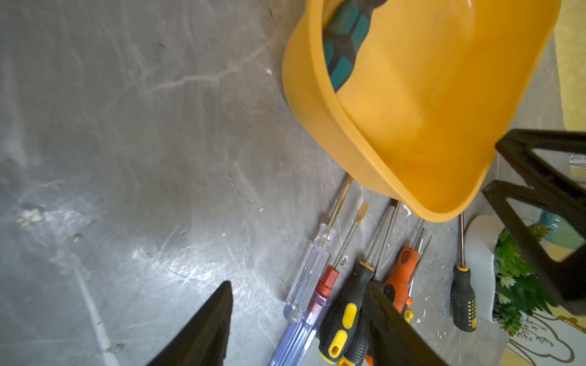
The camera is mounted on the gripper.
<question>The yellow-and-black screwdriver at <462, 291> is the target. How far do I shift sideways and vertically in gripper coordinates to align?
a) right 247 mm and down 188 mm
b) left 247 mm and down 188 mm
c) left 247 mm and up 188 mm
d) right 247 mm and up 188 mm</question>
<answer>a</answer>
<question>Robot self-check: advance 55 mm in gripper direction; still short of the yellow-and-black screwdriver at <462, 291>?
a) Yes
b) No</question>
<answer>a</answer>
